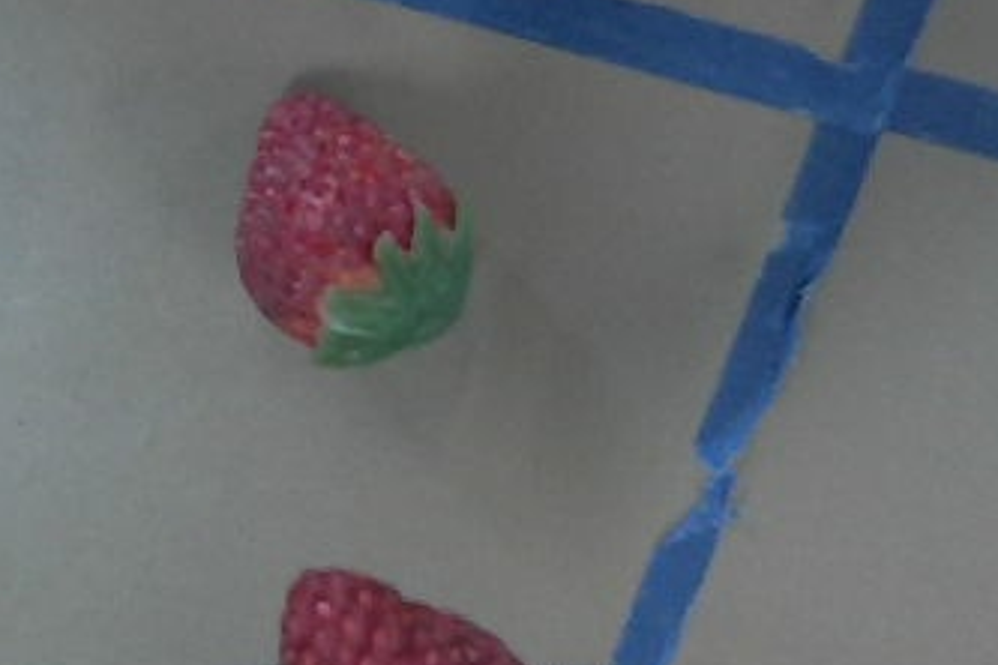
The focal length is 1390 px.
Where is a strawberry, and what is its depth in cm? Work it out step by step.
Position in the image: (355, 241)
Endpoints: (251, 169), (451, 322)
Apparent span = sqrt((451 - 251)^2 + (322 - 169)^2) = 252 px
True span: about 3.5 cm
Depth = focal length * true span / apparent span = 1390 * 3.5 / 252 = 19.3 cm
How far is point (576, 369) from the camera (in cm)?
21.6
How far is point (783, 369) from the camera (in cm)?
21.5
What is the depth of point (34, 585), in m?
0.228
